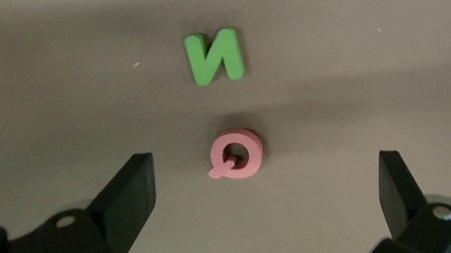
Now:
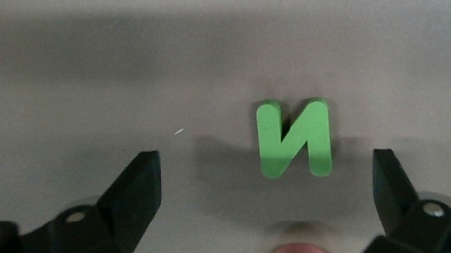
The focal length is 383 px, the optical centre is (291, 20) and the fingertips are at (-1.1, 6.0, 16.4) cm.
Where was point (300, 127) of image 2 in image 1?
[216, 47]
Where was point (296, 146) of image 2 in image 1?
[216, 61]
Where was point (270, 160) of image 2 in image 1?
[200, 73]
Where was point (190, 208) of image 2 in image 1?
[153, 115]
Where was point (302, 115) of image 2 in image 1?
[216, 39]
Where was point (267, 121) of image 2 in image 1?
[193, 47]
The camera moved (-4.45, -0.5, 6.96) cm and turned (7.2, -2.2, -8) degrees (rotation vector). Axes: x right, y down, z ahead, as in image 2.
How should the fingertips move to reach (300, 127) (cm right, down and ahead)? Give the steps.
In image 1: (216, 47)
Lens distortion: small
Corrected for the turn = (216, 47) rotated by (-7.2, 2.2, 8) degrees = (224, 86)
Disparity in x = 224 − 300 = -76 px
Pixels from centre = 224 − 291 = -67 px
Depth = (focal length × move right − pixels from centre × move ahead) / disparity = (383 × (-4.45) − (-67) × 6.96) / (-76) = (-1704.35 − (-466.32)) / (-76) = -1238.03 / (-76) = 16.3 cm
Right of the camera = (x − centre x) × depth / focal length = (300 − 291) × 16.3 / 383 = 0.4 cm
Down from the camera = (y − centre y) × depth / focal length = (127 − 20) × 16.3 / 383 = 4.6 cm
Offset = (right, down, depth) − fingertips = (0.4, 4.6, 16.3) − (-1.1, 6.0, 16.4) = (1.5, -1.4, -0.1) cm
Between the fingers? maybe
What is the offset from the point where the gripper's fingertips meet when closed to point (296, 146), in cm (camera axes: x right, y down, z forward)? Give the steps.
In image 1: (216, 61)
Lens distortion: small
Corrected for the turn = (216, 61) rotated by (-7.2, 2.2, 8) degrees = (221, 100)
Disparity in x = 221 − 296 = -75 px
Pixels from centre = 221 − 291 = -70 px
Depth = (focal length × move right − pixels from centre × move ahead) / disparity = (383 × (-4.45) − (-70) × 6.96) / (-75) = (-1704.35 − (-487.2)) / (-75) = -1217.15 / (-75) = 16.2 cm
Right of the camera = (x − centre x) × depth / focal length = (296 − 291) × 16.2 / 383 = 0.2 cm
Down from the camera = (y − centre y) × depth / focal length = (146 − 20) × 16.2 / 383 = 5.3 cm
Offset = (right, down, depth) − fingertips = (0.2, 5.3, 16.2) − (-1.1, 6.0, 16.4) = (1.3, -0.7, -0.2) cm
Between the fingers? yes
